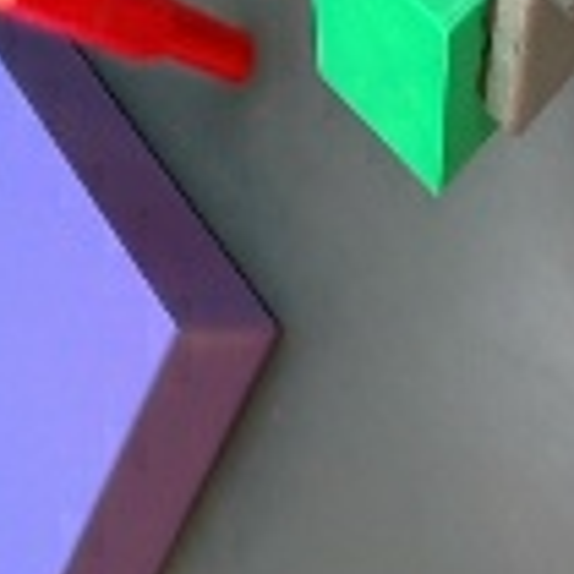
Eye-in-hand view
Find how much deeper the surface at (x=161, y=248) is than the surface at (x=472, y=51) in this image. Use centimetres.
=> Approximately 15.5 cm.
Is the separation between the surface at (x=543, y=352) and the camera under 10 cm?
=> no
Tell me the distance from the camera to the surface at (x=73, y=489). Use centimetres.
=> Maybe 28.0 cm.
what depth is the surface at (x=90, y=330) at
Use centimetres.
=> Its depth is about 27.9 cm.
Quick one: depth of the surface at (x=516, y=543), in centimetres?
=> I'd say 25.1 cm.
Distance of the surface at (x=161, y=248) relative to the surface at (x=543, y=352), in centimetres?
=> ~12.4 cm
